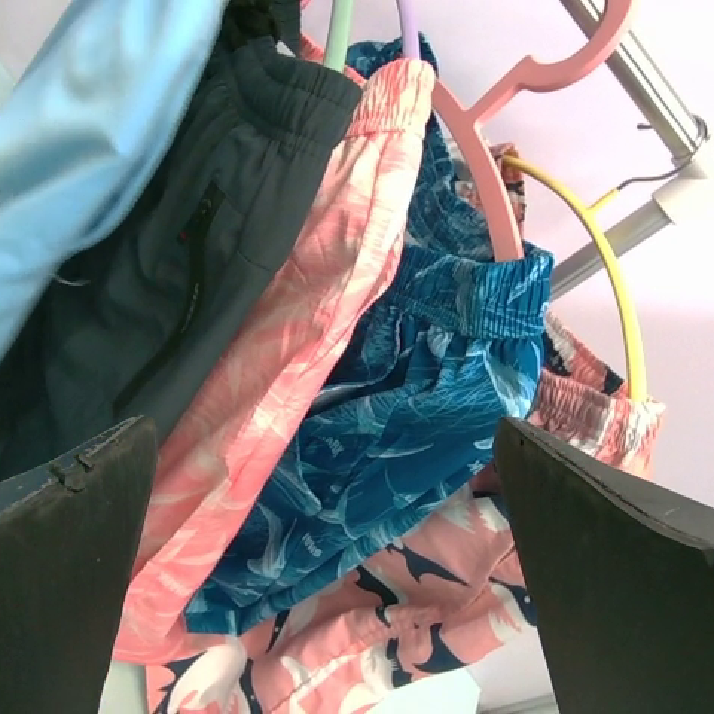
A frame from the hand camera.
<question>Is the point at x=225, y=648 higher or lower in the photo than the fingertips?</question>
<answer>lower</answer>
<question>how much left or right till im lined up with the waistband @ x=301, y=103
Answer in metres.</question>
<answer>left: 0.012 metres</answer>
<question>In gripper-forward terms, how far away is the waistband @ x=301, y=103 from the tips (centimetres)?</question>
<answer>19.0 centimetres</answer>
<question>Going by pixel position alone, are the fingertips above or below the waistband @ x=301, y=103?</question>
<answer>below</answer>
